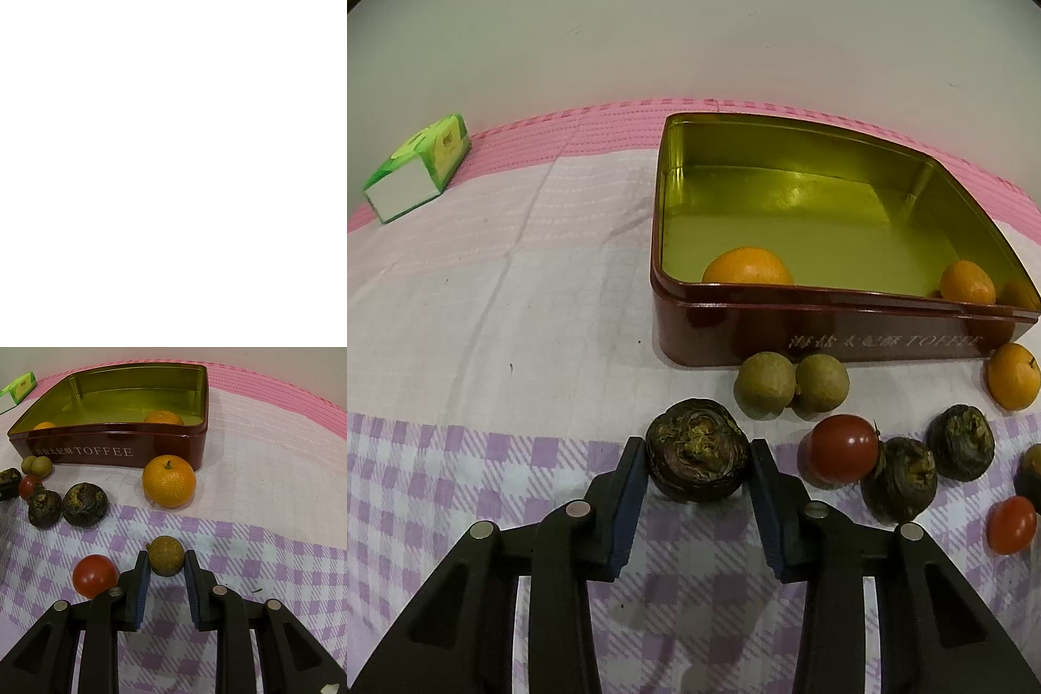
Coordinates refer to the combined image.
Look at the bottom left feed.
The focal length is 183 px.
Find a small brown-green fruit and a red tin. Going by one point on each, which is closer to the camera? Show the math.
Small brown-green fruit: pixel (166, 556), depth ≈ 10.9 cm
Red tin: pixel (108, 451), depth ≈ 15.4 cm
Depths: 10.9 < 15.4
Closer: small brown-green fruit
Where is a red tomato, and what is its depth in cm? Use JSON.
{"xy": [94, 576], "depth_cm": 10.1}
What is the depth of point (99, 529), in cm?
14.0
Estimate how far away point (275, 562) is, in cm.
11.9
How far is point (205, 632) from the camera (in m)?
0.102
